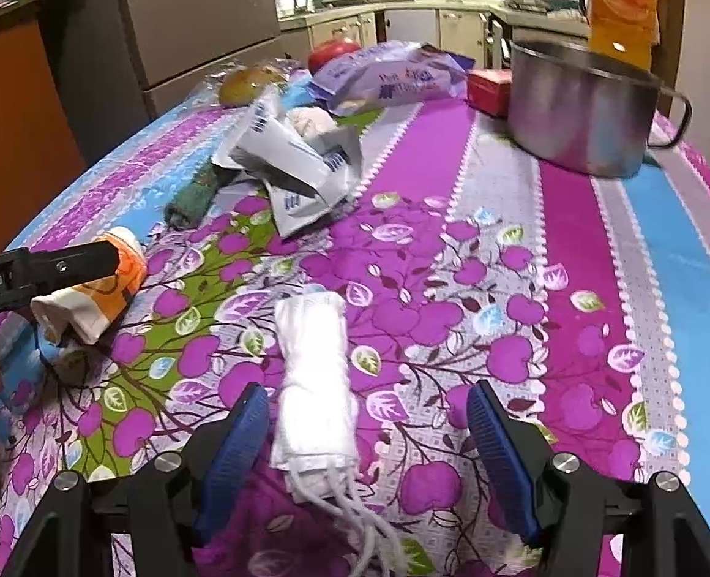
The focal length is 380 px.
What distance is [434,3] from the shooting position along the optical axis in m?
2.138

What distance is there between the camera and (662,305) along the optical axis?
0.523ft

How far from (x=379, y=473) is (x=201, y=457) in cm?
7.2

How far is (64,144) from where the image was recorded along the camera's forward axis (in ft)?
2.163

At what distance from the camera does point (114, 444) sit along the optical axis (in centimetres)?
13.3

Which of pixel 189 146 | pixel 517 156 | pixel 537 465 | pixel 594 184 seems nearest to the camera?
pixel 537 465

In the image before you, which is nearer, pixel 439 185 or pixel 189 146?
pixel 439 185

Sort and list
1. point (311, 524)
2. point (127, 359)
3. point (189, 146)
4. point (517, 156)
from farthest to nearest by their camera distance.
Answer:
point (189, 146) → point (517, 156) → point (127, 359) → point (311, 524)

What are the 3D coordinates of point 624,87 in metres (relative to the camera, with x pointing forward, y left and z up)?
(0.203, -0.205, 0.156)

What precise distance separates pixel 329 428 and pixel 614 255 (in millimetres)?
193

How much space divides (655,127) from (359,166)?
461 mm

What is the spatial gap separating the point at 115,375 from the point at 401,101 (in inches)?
14.70

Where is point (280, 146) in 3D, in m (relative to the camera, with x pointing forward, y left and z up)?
(0.222, 0.047, 0.089)

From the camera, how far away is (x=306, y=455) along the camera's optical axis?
117 mm

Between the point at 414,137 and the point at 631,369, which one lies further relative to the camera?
the point at 414,137

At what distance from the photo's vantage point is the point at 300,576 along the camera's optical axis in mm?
98

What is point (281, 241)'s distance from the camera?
0.224m

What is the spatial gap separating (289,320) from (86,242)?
23.4 centimetres

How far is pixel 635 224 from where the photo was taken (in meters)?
0.210

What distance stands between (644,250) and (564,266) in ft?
0.234

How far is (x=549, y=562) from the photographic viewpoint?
0.142 ft

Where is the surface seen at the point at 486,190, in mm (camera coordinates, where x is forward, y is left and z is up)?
(247, -92, 69)

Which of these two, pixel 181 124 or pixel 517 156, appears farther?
pixel 181 124
